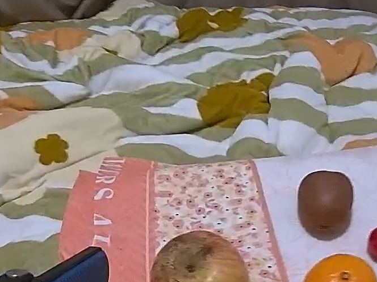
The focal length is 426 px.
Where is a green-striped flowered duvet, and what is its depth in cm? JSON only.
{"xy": [143, 94], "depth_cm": 89.8}
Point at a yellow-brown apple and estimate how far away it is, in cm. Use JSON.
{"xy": [201, 279], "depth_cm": 27.5}
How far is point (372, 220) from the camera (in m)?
0.398
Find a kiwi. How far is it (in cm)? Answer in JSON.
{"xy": [325, 200], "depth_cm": 37.5}
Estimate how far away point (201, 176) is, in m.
0.441
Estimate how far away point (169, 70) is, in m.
1.006
